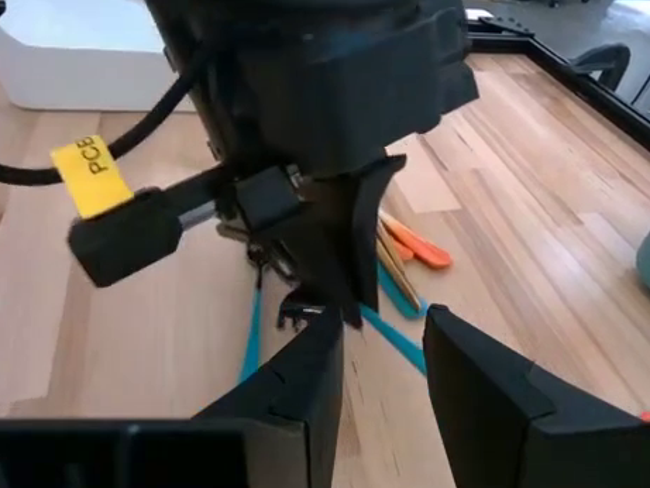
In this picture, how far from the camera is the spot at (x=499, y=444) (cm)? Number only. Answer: 6.7
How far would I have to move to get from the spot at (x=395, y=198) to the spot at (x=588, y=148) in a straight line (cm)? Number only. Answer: 23.7
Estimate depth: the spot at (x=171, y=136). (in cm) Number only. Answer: 39.0
